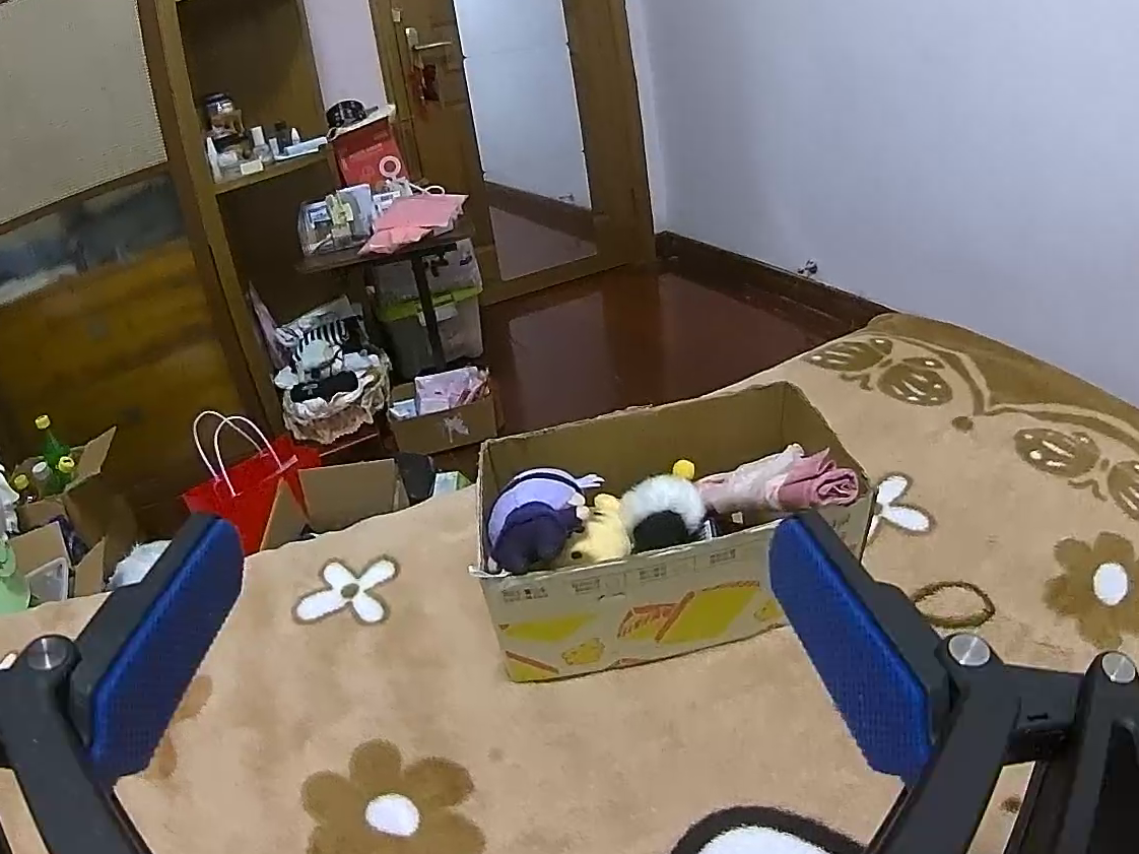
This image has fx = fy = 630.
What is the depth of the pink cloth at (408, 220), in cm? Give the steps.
Physical span ≈ 21.5 cm
Opposite edges: (371, 236), (465, 196)
Span in pixels = √((465 - 371)² + (236 - 196)²) = 102 px
Depth = focal length · physical span / span in pixels = 630 · 21.5 / 102 = 132.8 cm
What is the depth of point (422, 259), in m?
1.418
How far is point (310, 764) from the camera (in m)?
0.329
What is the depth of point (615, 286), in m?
2.283
